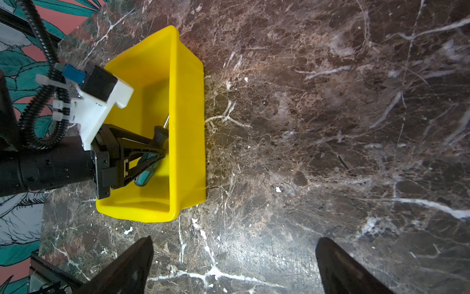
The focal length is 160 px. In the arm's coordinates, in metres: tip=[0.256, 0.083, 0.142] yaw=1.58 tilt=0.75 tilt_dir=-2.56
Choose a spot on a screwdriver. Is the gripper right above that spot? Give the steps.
Screwdriver: pixel (143, 177)
Spot straight below the gripper: (279, 206)
Gap right in the picture ≈ -0.210 m
Gap up in the picture ≈ 0.032 m
Picture right, in the arm's axes = (cos(yaw), sin(yaw)) = (cos(1.58), sin(1.58)) = (-0.009, 1.000)
Picture up, in the arm's axes = (-sin(yaw), cos(yaw)) = (-1.000, -0.009)
Move = gap right × picture right + gap up × picture up = -0.210 × (-0.009, 1.000) + 0.032 × (-1.000, -0.009) = (-0.030, -0.210) m
Goal = tip + move = (0.256, 0.083) + (-0.030, -0.210) = (0.226, -0.127) m
Distance to move = √((-0.030)² + (-0.210)²) = 0.212 m
Lined up (within 0.02 m)? 0.212 ≥ 0.02, so no
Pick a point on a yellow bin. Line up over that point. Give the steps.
Yellow bin: pixel (188, 127)
Spot straight below the gripper: (279, 206)
Gap right in the picture ≈ -0.108 m
Gap up in the picture ≈ 0.096 m
Picture right, in the arm's axes = (cos(yaw), sin(yaw)) = (cos(1.58), sin(1.58)) = (-0.009, 1.000)
Picture up, in the arm's axes = (-sin(yaw), cos(yaw)) = (-1.000, -0.009)
Move = gap right × picture right + gap up × picture up = -0.108 × (-0.009, 1.000) + 0.096 × (-1.000, -0.009) = (-0.095, -0.109) m
Goal = tip + move = (0.256, 0.083) + (-0.095, -0.109) = (0.161, -0.026) m
Distance to move = √((-0.095)² + (-0.109)²) = 0.145 m
Lined up before moving (within 0.02 m)? 0.145 ≥ 0.02, so no
